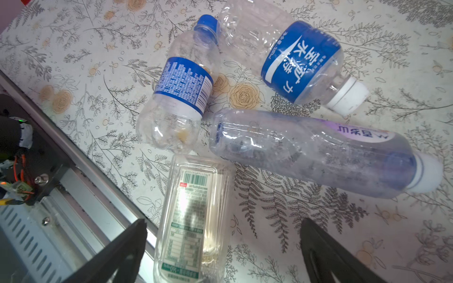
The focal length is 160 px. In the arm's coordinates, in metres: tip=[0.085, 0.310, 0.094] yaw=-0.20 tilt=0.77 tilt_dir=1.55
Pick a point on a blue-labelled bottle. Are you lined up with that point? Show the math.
Blue-labelled bottle: pixel (287, 51)
Going straight down, the gripper lands at: (237, 212)
Offset right in the image ~ 0.052 m
Offset up in the image ~ 0.134 m
Image right, in the arm's axes = (cos(yaw), sin(yaw)) = (cos(-0.20), sin(-0.20)) = (0.980, -0.199)
Image up, in the arm's axes = (-sin(yaw), cos(yaw)) = (0.199, 0.980)
Move = offset right * image right + offset up * image up = 0.052 * (0.980, -0.199) + 0.134 * (0.199, 0.980) = (0.078, 0.121) m
New position = tip + move = (0.085, 0.310) + (0.078, 0.121) = (0.163, 0.431) m
Length of the move = sqrt(0.078**2 + 0.121**2) = 0.144 m
Lined up (within 0.02 m)? 0.144 >= 0.02, so no
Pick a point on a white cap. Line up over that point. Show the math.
White cap: pixel (350, 96)
Going straight down, the gripper lands at: (237, 212)
Offset right in the image ~ 0.106 m
Offset up in the image ~ 0.096 m
Image right, in the arm's axes = (cos(yaw), sin(yaw)) = (cos(-0.20), sin(-0.20)) = (0.980, -0.199)
Image up, in the arm's axes = (-sin(yaw), cos(yaw)) = (0.199, 0.980)
Move = offset right * image right + offset up * image up = 0.106 * (0.980, -0.199) + 0.096 * (0.199, 0.980) = (0.123, 0.073) m
New position = tip + move = (0.085, 0.310) + (0.123, 0.073) = (0.208, 0.383) m
Length of the move = sqrt(0.123**2 + 0.073**2) = 0.143 m
Lined up before moving (within 0.02 m)? 0.143 >= 0.02, so no
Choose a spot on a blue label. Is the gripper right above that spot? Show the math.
Blue label: pixel (304, 48)
Going straight down, the gripper lands at: (237, 212)
Offset right in the image ~ 0.067 m
Offset up in the image ~ 0.132 m
Image right, in the arm's axes = (cos(yaw), sin(yaw)) = (cos(-0.20), sin(-0.20)) = (0.980, -0.199)
Image up, in the arm's axes = (-sin(yaw), cos(yaw)) = (0.199, 0.980)
Move = offset right * image right + offset up * image up = 0.067 * (0.980, -0.199) + 0.132 * (0.199, 0.980) = (0.092, 0.116) m
New position = tip + move = (0.085, 0.310) + (0.092, 0.116) = (0.177, 0.426) m
Length of the move = sqrt(0.092**2 + 0.116**2) = 0.148 m
Lined up (within 0.02 m)? 0.148 >= 0.02, so no
